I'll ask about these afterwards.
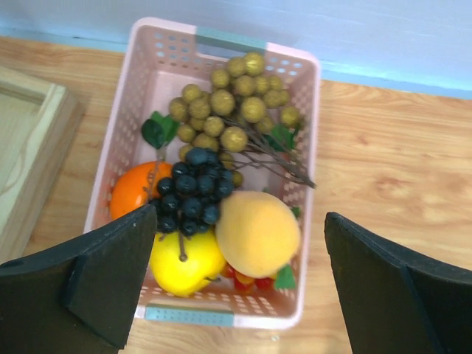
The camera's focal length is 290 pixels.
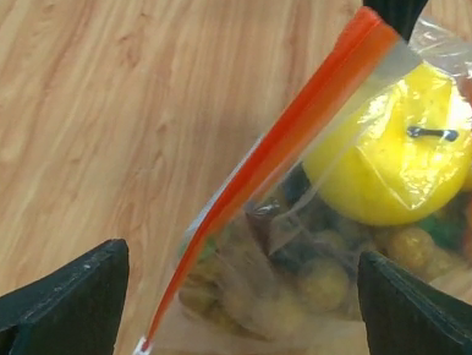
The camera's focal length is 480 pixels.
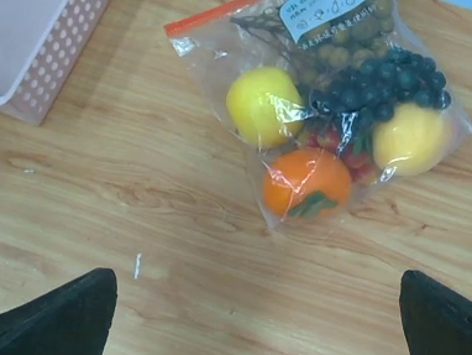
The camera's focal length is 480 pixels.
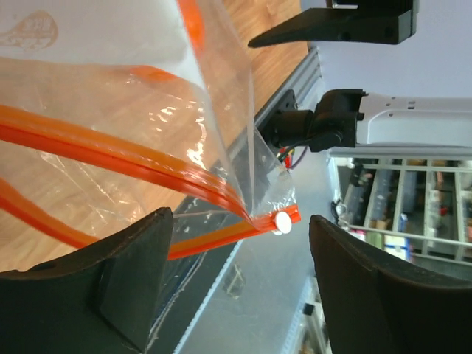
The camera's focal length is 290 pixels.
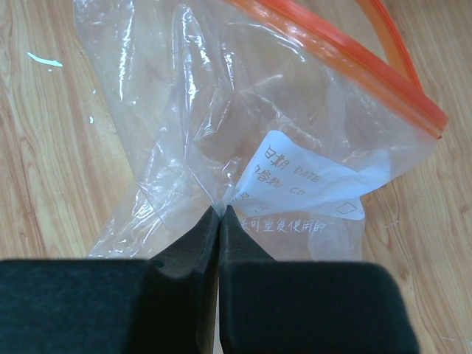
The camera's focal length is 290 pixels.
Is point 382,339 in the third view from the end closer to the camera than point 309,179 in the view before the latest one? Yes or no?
Yes.
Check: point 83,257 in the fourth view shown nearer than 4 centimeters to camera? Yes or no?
No.
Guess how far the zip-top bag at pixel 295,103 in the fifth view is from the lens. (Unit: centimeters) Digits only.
25.0
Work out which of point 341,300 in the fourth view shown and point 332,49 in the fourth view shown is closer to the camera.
point 341,300 in the fourth view shown
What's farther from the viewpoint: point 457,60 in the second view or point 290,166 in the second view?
point 457,60 in the second view
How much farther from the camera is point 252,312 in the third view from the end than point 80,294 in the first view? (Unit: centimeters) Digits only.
40.4
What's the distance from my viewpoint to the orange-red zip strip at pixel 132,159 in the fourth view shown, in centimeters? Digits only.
9.5
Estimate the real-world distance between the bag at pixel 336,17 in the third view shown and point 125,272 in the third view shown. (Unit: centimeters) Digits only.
33.2
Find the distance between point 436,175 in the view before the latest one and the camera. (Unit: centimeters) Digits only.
447.5
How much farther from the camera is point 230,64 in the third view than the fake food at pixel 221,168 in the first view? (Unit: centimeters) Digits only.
25.6
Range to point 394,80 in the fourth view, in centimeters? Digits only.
68.0
